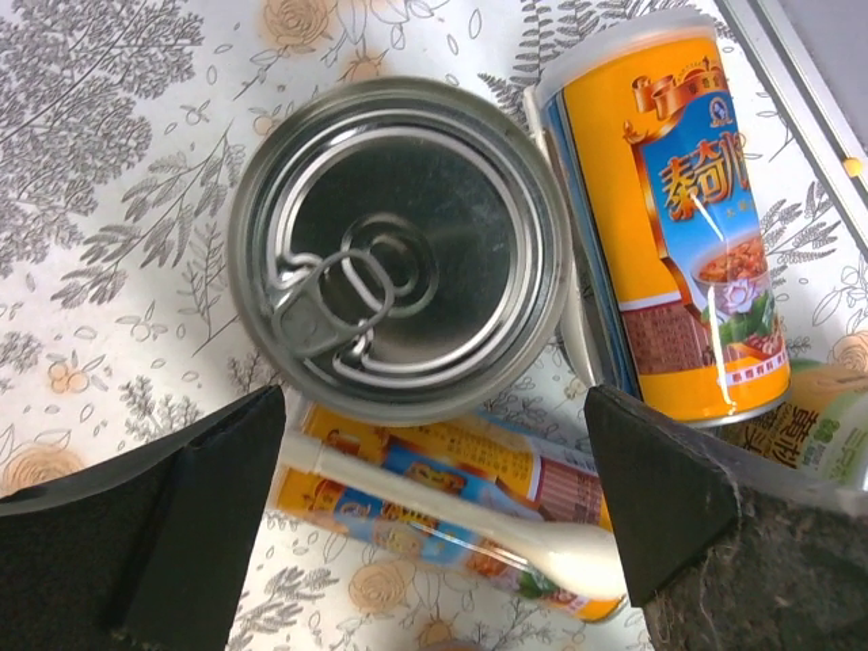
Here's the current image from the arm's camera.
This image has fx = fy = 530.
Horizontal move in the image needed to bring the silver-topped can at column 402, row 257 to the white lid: right.
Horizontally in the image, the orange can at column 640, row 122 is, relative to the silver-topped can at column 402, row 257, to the right.
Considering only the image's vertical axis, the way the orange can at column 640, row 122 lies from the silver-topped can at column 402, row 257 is up.
